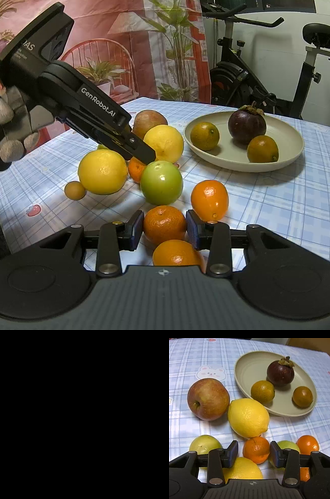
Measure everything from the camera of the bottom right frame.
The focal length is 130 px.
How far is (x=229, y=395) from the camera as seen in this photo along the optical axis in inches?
7.36

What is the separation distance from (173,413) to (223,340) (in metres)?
0.281

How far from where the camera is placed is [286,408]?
0.247 meters

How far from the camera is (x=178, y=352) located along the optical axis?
0.879 feet

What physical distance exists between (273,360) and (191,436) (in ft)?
0.863

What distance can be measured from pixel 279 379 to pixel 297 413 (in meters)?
0.076

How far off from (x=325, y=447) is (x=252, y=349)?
0.324 meters

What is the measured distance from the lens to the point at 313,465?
0.076 metres

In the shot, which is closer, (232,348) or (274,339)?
(232,348)

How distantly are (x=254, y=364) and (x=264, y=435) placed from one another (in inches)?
6.83

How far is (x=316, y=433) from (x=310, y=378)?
0.140 m

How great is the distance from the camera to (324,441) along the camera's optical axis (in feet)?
0.774

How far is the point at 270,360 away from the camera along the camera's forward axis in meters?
0.302

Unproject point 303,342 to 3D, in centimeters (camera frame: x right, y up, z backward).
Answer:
(27.5, 38.4, -52.3)

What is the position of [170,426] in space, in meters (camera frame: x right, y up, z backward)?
(-0.127, -0.015, -0.179)

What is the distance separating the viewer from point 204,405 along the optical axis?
16.2cm

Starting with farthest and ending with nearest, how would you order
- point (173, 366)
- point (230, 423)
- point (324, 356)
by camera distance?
point (324, 356) → point (173, 366) → point (230, 423)

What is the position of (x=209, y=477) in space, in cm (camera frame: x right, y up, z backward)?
(-2.3, -3.5, -6.7)

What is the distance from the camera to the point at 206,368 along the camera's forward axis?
25.8 centimetres

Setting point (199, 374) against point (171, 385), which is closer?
point (171, 385)

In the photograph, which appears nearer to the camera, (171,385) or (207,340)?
(171,385)

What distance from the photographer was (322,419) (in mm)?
266

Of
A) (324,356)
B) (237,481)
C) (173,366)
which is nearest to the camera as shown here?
(237,481)
